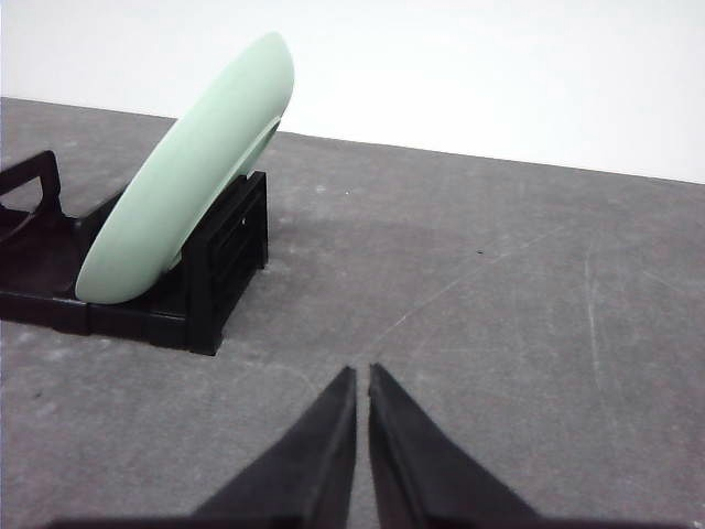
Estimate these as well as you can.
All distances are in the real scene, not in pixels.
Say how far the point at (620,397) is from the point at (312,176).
Approx. 397 mm
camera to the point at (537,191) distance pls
Approx. 606 mm
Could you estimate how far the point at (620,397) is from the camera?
Approx. 310 mm
